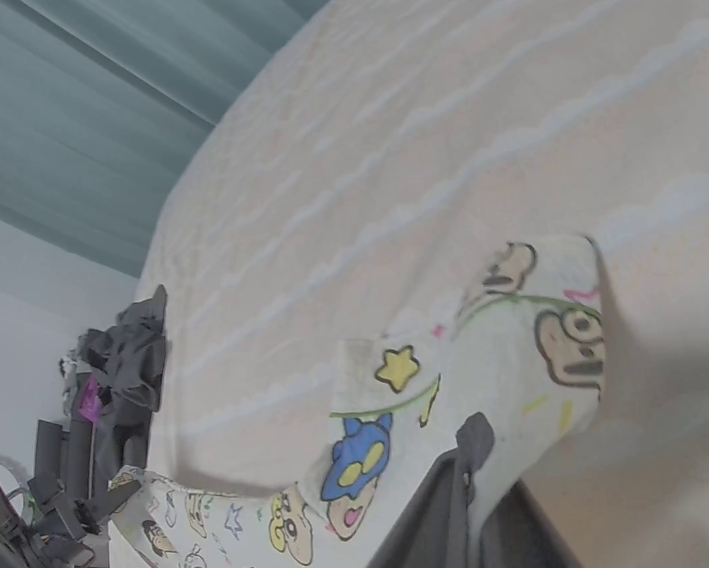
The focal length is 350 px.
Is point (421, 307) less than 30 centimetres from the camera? Yes.
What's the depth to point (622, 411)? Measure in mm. Roughly 90 millimetres.
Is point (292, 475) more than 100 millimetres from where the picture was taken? Yes.
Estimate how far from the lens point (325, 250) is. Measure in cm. Roughly 27.6 centimetres.
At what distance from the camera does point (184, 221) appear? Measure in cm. Roughly 85.4 centimetres.
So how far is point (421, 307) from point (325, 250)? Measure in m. Roughly 0.120 metres.
